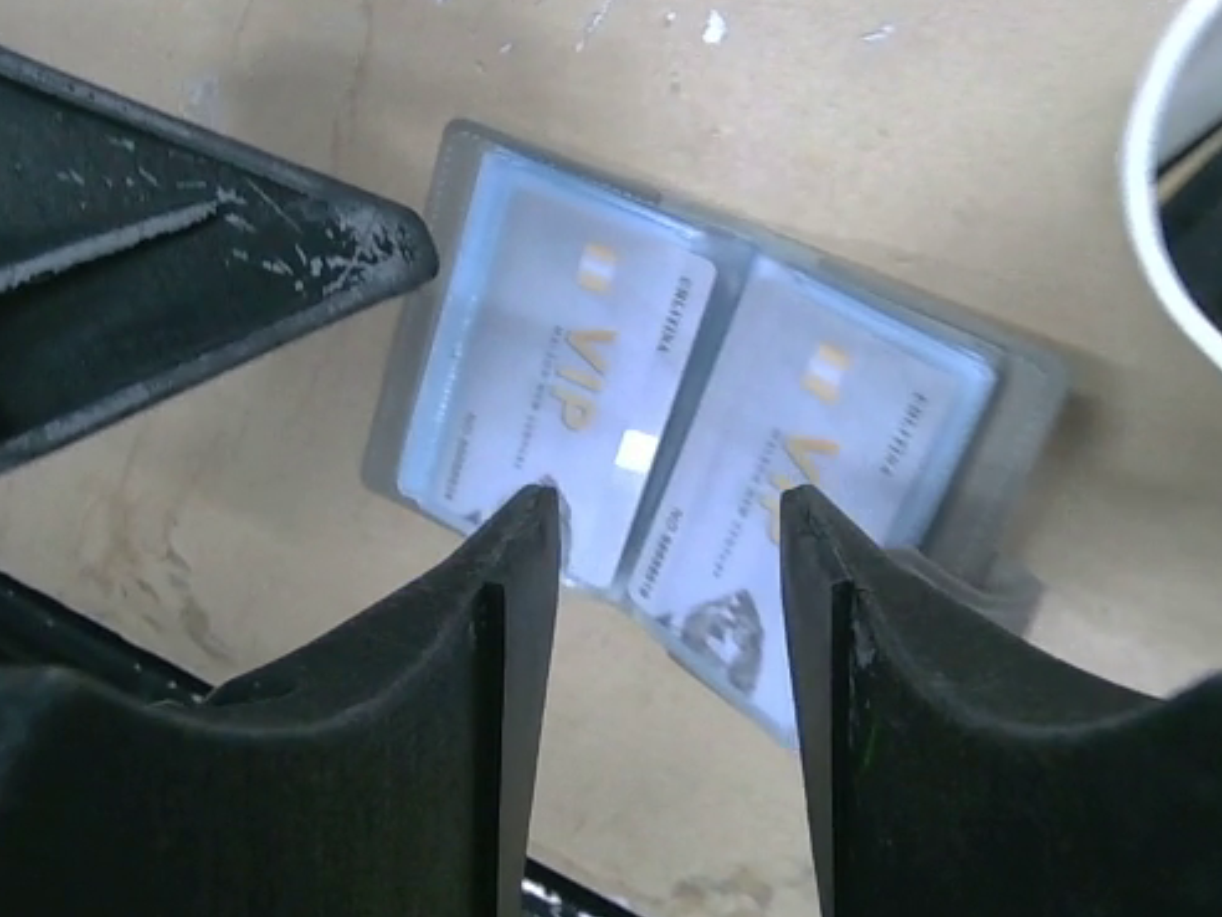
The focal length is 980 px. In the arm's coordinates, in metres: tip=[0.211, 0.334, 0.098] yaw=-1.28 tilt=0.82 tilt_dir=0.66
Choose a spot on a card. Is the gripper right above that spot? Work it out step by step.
Card: pixel (828, 396)
Spot straight below the gripper: (787, 435)
Gap right in the picture ≈ 0.009 m
Gap up in the picture ≈ 0.009 m
Picture right, in the arm's axes = (cos(yaw), sin(yaw)) = (cos(-1.28), sin(-1.28)) = (0.287, -0.958)
Picture up, in the arm's axes = (-sin(yaw), cos(yaw)) = (0.958, 0.287)
Move = gap right * picture right + gap up * picture up = 0.009 * (0.287, -0.958) + 0.009 * (0.958, 0.287) = (0.011, -0.006) m
Goal = tip + move = (0.211, 0.334) + (0.011, -0.006) = (0.222, 0.328) m
Length of the move = sqrt(0.011^2 + (-0.006)^2) = 0.013 m
Lined up (within 0.02 m)? 0.013 < 0.02, so yes
